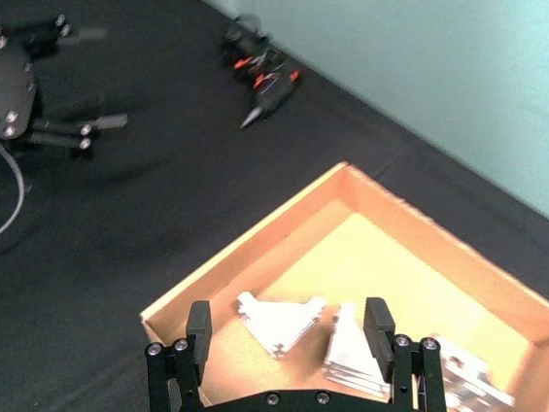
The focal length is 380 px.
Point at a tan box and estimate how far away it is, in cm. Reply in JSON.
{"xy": [344, 241], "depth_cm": 31.7}
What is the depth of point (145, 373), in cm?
23.9
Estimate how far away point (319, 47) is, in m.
0.840
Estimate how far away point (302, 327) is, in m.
0.233
